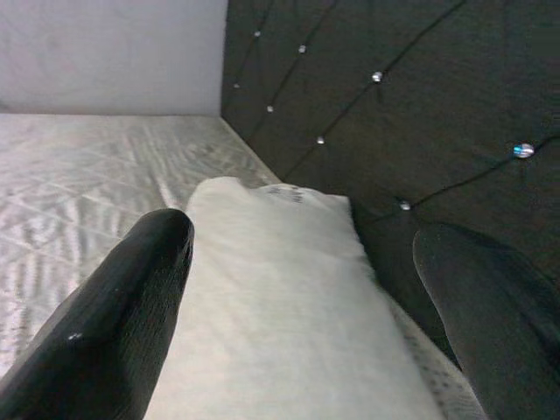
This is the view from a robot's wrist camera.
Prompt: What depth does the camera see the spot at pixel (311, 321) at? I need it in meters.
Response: About 0.386 m

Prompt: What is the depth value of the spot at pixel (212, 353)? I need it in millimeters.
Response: About 357 mm

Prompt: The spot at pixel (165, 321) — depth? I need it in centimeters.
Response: About 8.1 cm

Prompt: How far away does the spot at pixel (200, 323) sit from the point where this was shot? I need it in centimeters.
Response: About 39.1 cm

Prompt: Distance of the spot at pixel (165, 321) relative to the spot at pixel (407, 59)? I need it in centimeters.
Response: About 62.3 cm

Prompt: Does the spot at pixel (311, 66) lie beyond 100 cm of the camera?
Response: No

